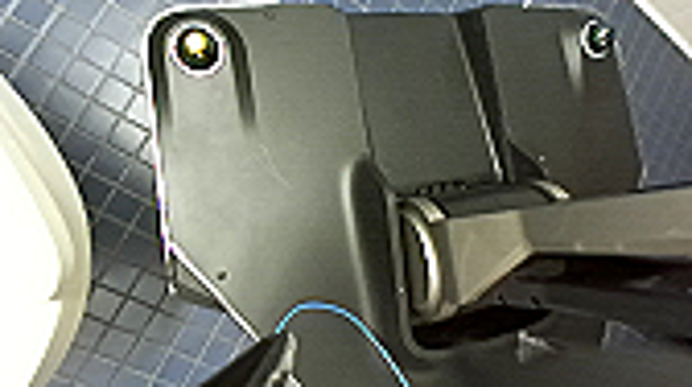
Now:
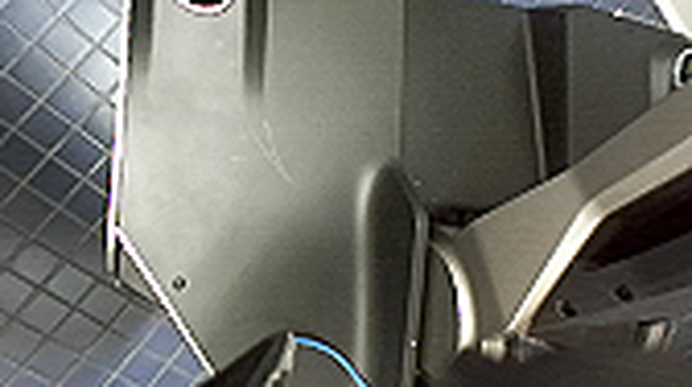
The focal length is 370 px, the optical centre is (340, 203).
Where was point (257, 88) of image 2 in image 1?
[251, 122]
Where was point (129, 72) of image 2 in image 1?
[158, 124]
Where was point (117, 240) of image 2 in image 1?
[171, 253]
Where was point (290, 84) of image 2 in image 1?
[275, 114]
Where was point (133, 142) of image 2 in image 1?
[171, 176]
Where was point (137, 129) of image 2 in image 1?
[172, 167]
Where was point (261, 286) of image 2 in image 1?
[281, 267]
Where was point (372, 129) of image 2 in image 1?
[344, 135]
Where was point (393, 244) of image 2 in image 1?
[374, 219]
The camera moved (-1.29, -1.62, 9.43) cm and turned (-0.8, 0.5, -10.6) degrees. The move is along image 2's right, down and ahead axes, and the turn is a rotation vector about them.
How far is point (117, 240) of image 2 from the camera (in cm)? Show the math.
In image 1: (171, 253)
Lens distortion: small
Without the rotation = (171, 253) rotated by (0.8, -0.5, 10.6) degrees = (161, 216)
Shift in x = 161 - 117 = 44 px
Pixels from centre = 161 - 340 = -179 px
Depth = (focal length * move right - pixels from centre * move ahead) / shift = (370 * (-1.29) - (-179) * 9.43) / 44 = (-477.3 - (-1687.97)) / 44 = 1210.67 / 44 = 27.5 cm
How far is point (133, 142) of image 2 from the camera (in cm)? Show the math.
In image 1: (171, 176)
Lens distortion: small
Without the rotation = (171, 176) rotated by (0.8, -0.5, 10.6) degrees = (175, 140)
Shift in x = 175 - 133 = 42 px
Pixels from centre = 175 - 340 = -165 px
Depth = (focal length * move right - pixels from centre * move ahead) / shift = (370 * (-1.29) - (-165) * 9.43) / 42 = (-477.3 - (-1555.95)) / 42 = 1078.65 / 42 = 25.7 cm
